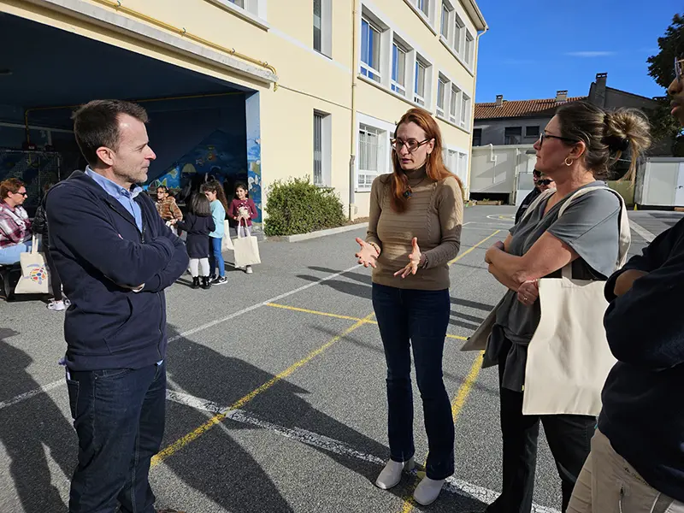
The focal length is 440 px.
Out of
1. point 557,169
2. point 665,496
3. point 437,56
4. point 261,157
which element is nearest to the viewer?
point 665,496

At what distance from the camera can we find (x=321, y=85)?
45.4ft

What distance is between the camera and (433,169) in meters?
2.38

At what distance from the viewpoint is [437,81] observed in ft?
77.2

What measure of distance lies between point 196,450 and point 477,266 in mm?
7389

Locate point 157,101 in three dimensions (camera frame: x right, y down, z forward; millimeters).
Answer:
(-6410, -5399, 15188)

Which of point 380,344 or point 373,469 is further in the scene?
point 380,344

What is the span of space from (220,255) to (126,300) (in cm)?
585

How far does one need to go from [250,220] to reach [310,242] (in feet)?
9.46

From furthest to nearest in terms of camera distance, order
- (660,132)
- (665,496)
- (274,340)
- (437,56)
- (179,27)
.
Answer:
1. (660,132)
2. (437,56)
3. (179,27)
4. (274,340)
5. (665,496)

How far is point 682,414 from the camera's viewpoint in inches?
38.4

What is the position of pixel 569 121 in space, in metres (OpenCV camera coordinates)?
(0.92, -0.54, 1.76)

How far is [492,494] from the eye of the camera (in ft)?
8.06

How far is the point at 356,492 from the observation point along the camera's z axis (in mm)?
2480

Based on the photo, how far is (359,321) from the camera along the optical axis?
552 centimetres

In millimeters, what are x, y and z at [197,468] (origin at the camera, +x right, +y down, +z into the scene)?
(-881, 1293, 2668)

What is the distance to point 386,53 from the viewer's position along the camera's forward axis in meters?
17.6

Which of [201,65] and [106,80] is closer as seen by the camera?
[201,65]

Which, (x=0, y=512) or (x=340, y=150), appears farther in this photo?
(x=340, y=150)

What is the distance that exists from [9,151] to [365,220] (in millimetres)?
12787

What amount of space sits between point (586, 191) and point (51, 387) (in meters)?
4.14

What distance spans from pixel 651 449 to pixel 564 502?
107cm

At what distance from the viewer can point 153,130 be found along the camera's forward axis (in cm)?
1673
